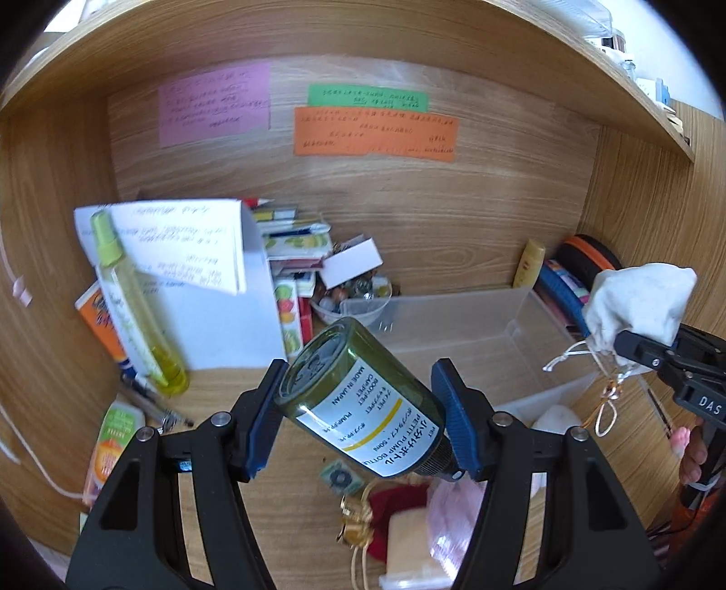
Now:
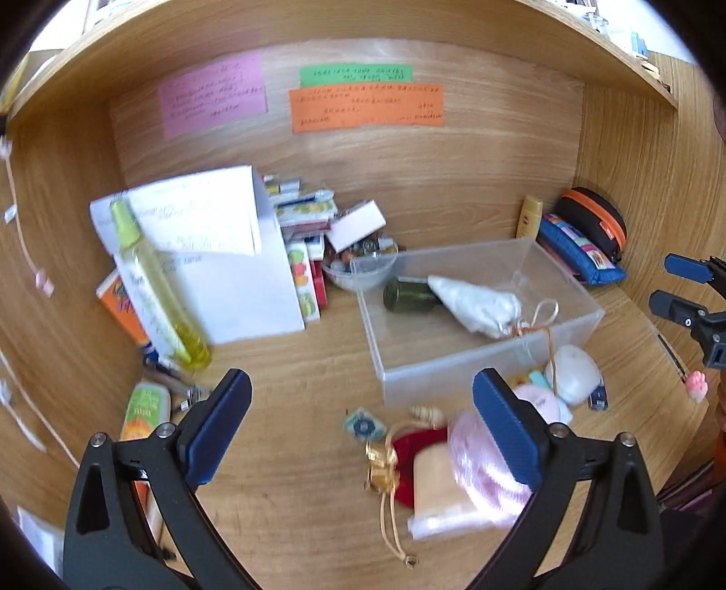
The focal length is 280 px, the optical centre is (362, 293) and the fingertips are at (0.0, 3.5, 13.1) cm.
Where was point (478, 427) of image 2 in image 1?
[459, 498]
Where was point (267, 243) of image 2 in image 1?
[253, 278]
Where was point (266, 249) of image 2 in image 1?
[251, 285]
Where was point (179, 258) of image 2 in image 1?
[161, 281]
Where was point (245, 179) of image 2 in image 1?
[233, 213]
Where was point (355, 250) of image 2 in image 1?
[347, 287]
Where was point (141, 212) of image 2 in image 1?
[124, 229]
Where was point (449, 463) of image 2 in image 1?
[425, 529]
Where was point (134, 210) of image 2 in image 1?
[116, 227]
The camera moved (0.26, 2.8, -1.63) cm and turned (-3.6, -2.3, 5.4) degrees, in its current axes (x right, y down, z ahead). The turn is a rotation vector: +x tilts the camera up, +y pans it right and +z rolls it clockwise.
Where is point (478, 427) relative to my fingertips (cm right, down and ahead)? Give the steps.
Same point in image 1: (459, 498)
Lens distortion: too large to triangulate
Estimated depth: about 15.1 cm
Right of the camera: about 7.3 cm
Down from the camera: about 8.4 cm
Offset = (right, down, depth) - fingertips = (7.3, 8.4, 15.1) - (0.0, 3.5, 13.1) = (7.3, 4.9, 2.0) cm
If I closed now, would that point be between the fingertips? no
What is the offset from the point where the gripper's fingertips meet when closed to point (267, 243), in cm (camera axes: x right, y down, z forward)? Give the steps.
Same point in image 1: (253, 278)
Lens distortion: too large to triangulate
Estimated depth: about 25.9 cm
Right of the camera: about -9.3 cm
Down from the camera: about -5.0 cm
Offset = (right, down, depth) - fingertips = (-9.3, -5.0, 25.9) - (0.0, 3.5, 13.1) = (-9.3, -8.5, 12.8) cm
If I closed now, would that point be between the fingertips? no
